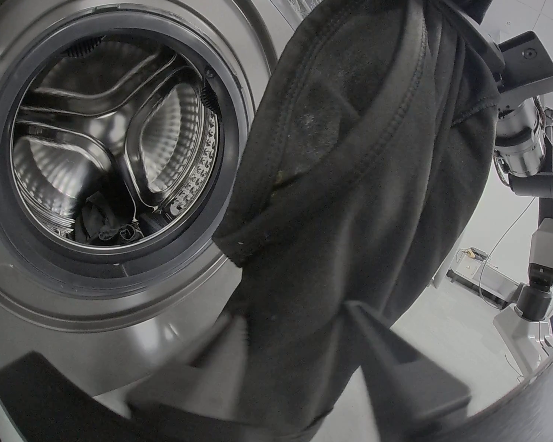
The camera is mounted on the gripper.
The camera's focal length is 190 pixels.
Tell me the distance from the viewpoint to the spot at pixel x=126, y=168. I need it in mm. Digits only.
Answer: 389
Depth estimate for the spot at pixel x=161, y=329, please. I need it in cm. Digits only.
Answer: 31.2
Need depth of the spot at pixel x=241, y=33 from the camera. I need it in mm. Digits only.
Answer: 168
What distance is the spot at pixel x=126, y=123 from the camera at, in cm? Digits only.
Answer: 33.7
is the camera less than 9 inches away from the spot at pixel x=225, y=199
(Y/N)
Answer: N
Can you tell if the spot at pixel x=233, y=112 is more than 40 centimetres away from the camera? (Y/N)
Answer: N
